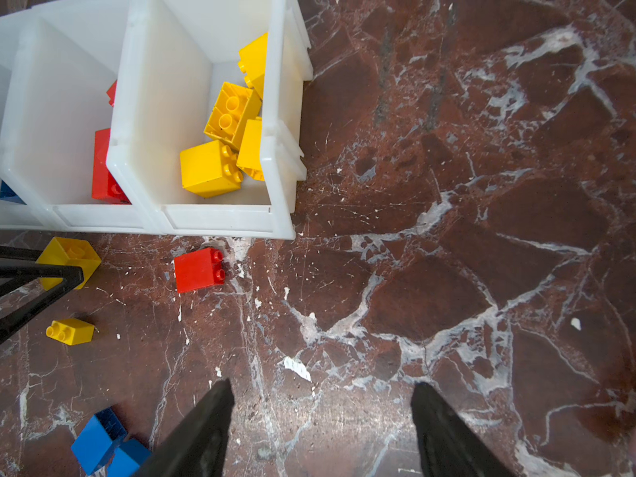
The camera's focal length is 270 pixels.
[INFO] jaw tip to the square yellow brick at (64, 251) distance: 11.9 inches
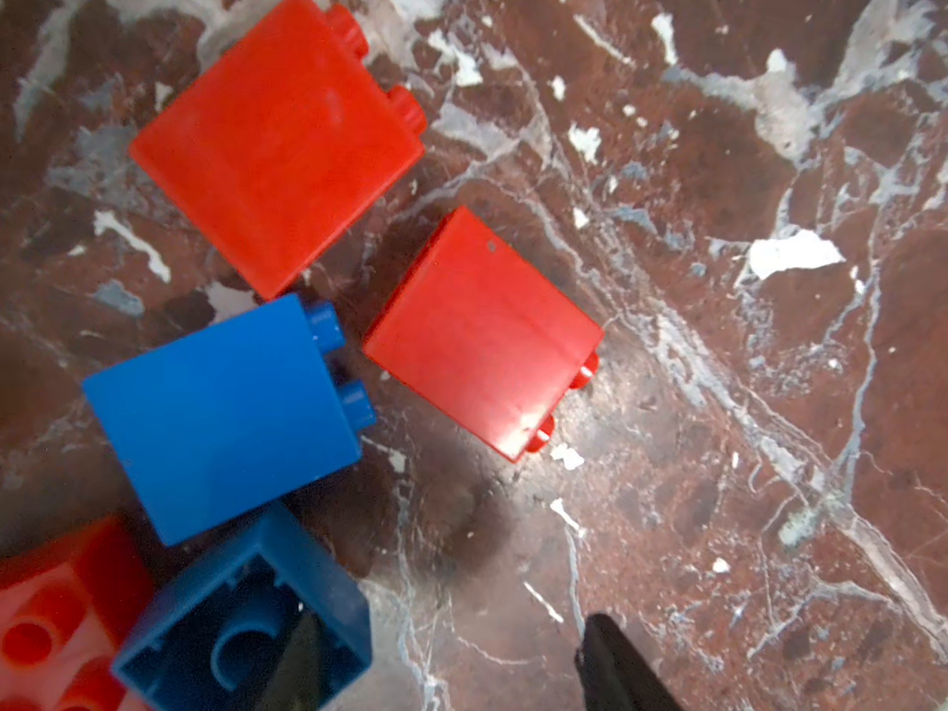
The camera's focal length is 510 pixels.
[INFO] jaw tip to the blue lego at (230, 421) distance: 2.2 inches
